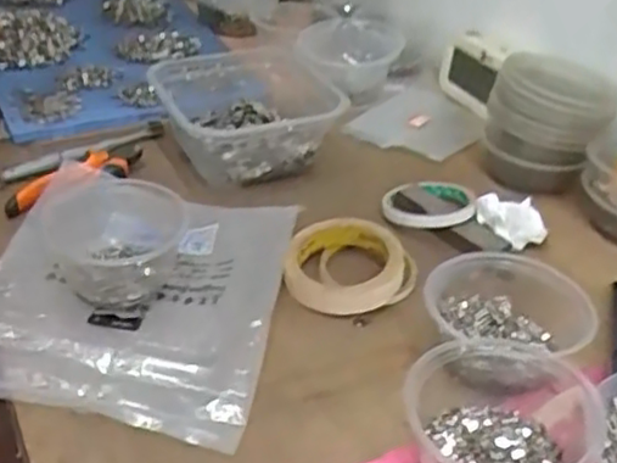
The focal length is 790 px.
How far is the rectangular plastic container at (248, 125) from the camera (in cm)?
84.0
